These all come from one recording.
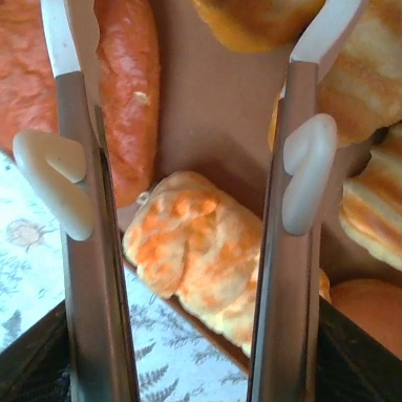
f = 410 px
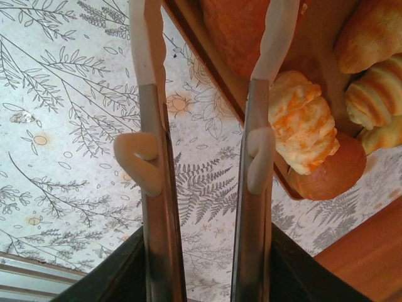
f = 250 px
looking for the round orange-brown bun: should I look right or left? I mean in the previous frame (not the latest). right
